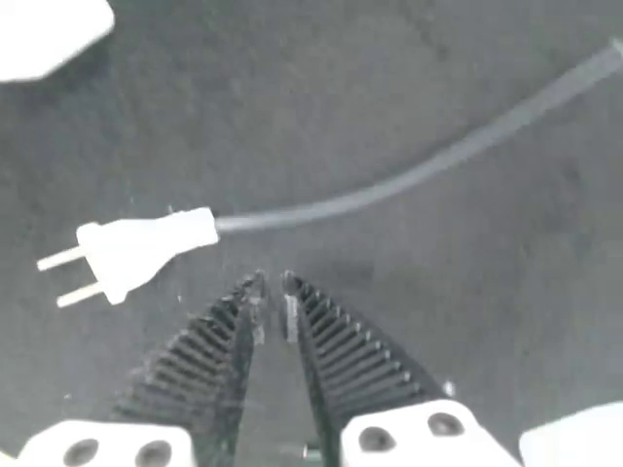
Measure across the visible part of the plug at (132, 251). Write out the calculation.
Physical size ≈ 2.3 cm
Edges: (113, 220), (150, 280)
Size in the image = √((150 - 113)² + (280 - 220)²) = 70 px
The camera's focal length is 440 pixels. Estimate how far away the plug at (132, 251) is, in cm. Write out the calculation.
Distance from the camera = focal length × physical size / size in the image = 440 × 2.3 / 70 = 14.5 cm
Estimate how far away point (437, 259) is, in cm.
15.2
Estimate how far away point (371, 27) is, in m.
0.122
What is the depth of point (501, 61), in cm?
12.8
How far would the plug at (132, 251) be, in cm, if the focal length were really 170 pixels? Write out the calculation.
Distance from the camera = focal length × physical size / size in the image = 170 × 2.3 / 70 = 5.6 cm
